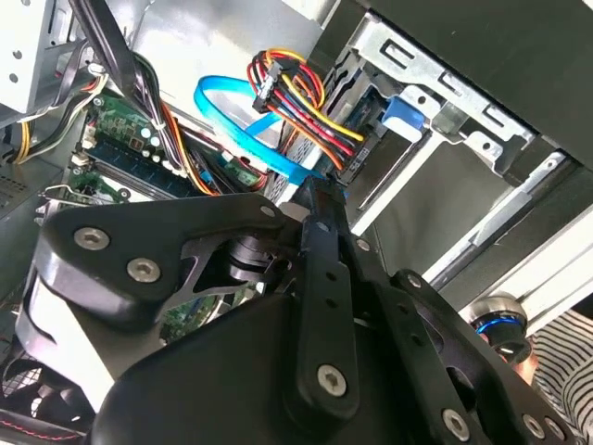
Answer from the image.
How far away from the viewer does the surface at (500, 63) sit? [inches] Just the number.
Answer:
5
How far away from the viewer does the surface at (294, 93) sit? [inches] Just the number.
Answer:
6
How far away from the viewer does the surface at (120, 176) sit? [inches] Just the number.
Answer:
12
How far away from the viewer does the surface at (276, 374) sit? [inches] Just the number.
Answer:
3
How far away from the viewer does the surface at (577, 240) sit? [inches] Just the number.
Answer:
15
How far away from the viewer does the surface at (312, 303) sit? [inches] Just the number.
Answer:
3
